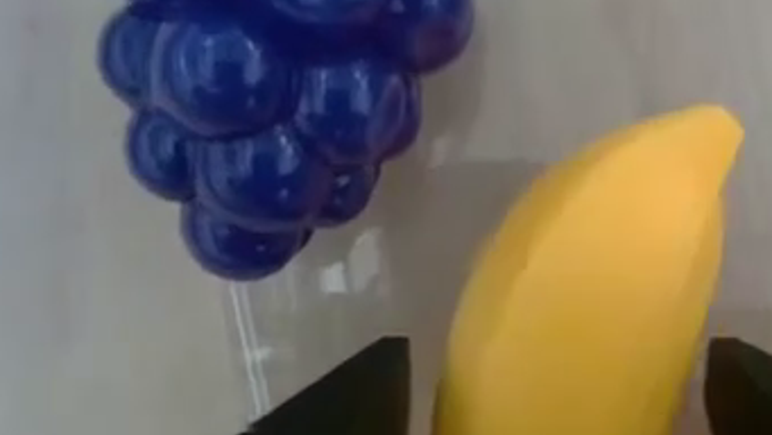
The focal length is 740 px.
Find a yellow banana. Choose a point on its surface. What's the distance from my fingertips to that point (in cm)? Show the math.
Where the fingertips would meet: at (565, 378), depth ≈ 11.0 cm
Yellow banana: at (594, 277), depth ≈ 9.2 cm
Ahead = object depth - fingertip depth = 9.2 - 11.0 = -1.8 cm
Right of the fingertips ≈ 0.2 cm
Down from the fingertips ≈ -1.6 cm
Distance = √(ahead² + right² + down²) = √((-1.8)² + 0.2² + (-1.6)²) = 2.4 cm
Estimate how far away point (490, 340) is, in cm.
9.2
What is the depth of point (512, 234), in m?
0.10
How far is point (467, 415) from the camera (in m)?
0.09
